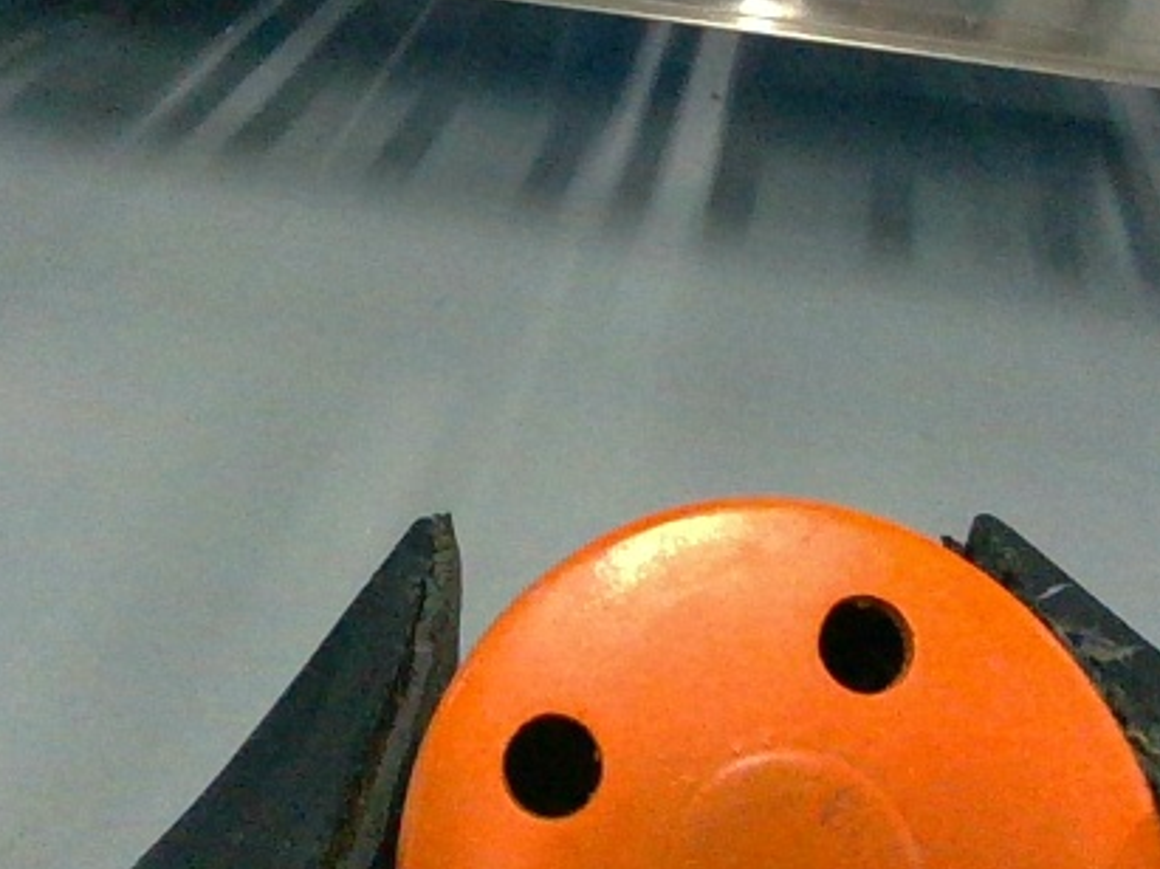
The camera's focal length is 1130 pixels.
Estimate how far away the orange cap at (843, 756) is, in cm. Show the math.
Actual size ≈ 4.4 cm
Edges: (421, 756), (1133, 756)
Size in the image = 1133 - 421 = 712 px
Depth = focal length · actual size / size in the image = 1130 · 4.4 / 712 = 7.0 cm
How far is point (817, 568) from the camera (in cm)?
7.3
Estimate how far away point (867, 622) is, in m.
0.073
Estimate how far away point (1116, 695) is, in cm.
7.5
